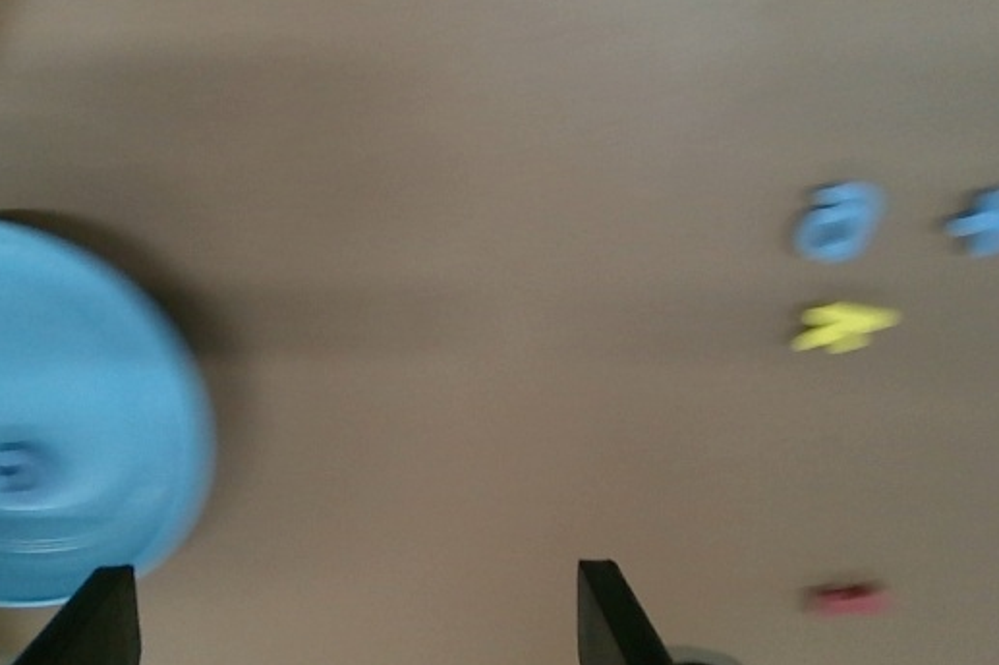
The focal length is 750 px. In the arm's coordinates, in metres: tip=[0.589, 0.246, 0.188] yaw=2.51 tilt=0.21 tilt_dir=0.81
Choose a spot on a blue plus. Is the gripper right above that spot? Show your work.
Blue plus: at (988, 227)
Spot straight below the gripper: (389, 301)
Error right in the picture ~ 0.266 m
Error up in the picture ~ 0.034 m
Picture right, in the arm's axes = (cos(yaw), sin(yaw)) = (cos(2.51), sin(2.51)) = (-0.807, 0.590)
Picture up, in the arm's axes = (-sin(yaw), cos(yaw)) = (-0.590, -0.807)
Move = error right * picture right + error up * picture up = 0.266 * (-0.807, 0.590) + 0.034 * (-0.590, -0.807) = (-0.235, 0.130) m
New position = tip + move = (0.589, 0.246) + (-0.235, 0.130) = (0.354, 0.376) m
Length of the move = sqrt((-0.235)**2 + 0.130**2) = 0.269 m
Lined up (within 0.02 m)? 0.269 >= 0.02, so no
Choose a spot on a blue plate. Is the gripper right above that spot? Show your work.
Blue plate: at (0, 416)
Spot straight below the gripper: (389, 301)
Error right in the picture ~ -0.187 m
Error up in the picture ~ -0.055 m
Picture right, in the arm's axes = (cos(yaw), sin(yaw)) = (cos(2.51), sin(2.51)) = (-0.807, 0.590)
Picture up, in the arm's axes = (-sin(yaw), cos(yaw)) = (-0.590, -0.807)
Move = error right * picture right + error up * picture up = -0.187 * (-0.807, 0.590) + (-0.055) * (-0.590, -0.807) = (0.183, -0.066) m
New position = tip + move = (0.589, 0.246) + (0.183, -0.066) = (0.772, 0.180) m
Length of the move = sqrt(0.183**2 + (-0.066)**2) = 0.195 m
Lined up (within 0.02 m)? 0.195 >= 0.02, so no
